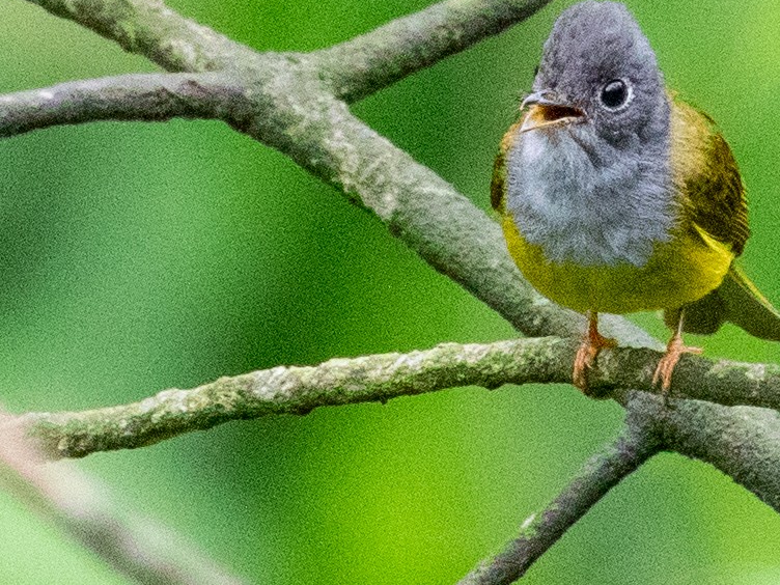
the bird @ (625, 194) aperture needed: 5 centimeters
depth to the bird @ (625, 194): 37 centimeters
